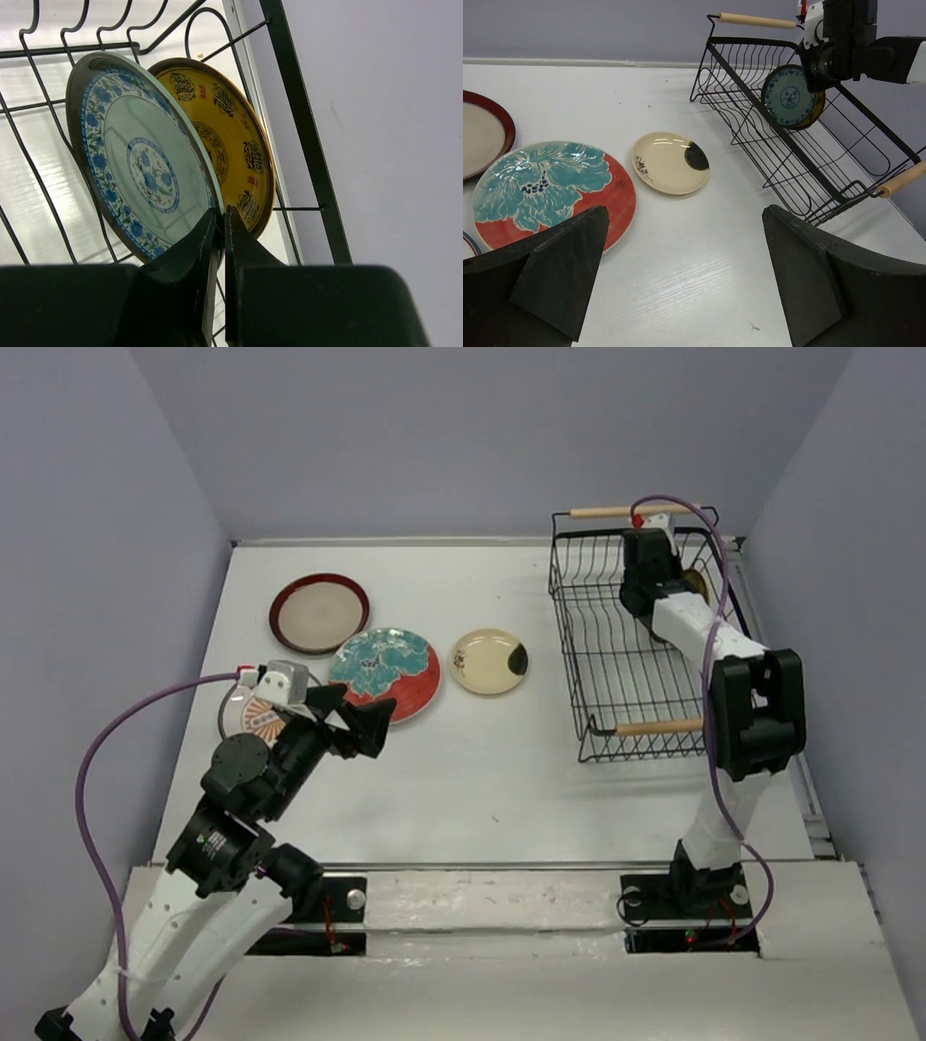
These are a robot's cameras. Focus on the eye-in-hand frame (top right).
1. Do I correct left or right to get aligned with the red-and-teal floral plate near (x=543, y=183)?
left
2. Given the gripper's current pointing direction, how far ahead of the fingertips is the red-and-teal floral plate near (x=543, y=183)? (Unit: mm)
~178 millimetres
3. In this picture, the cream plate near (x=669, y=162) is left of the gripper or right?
left
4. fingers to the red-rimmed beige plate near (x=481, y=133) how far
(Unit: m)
~0.45 metres
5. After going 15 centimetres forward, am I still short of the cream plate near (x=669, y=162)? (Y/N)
Y
